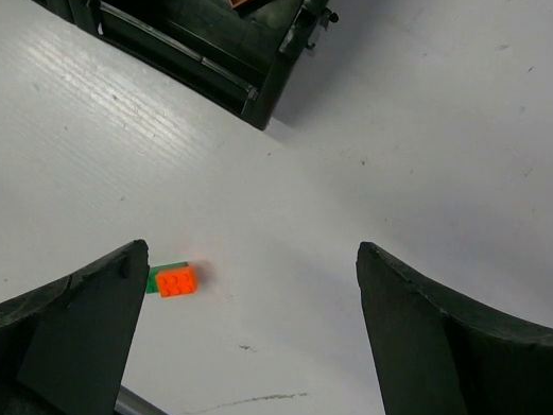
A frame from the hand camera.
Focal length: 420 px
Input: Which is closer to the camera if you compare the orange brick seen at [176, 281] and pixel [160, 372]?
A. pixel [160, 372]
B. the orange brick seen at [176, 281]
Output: B.
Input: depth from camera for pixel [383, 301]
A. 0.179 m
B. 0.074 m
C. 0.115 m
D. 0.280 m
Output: C.
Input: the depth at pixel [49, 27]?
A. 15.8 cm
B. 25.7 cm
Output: B.
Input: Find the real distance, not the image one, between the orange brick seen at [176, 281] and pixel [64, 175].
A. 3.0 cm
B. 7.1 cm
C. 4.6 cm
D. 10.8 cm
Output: D.
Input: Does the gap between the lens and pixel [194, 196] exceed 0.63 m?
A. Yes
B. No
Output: B.
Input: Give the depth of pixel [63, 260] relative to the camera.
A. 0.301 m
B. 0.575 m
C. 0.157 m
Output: A.
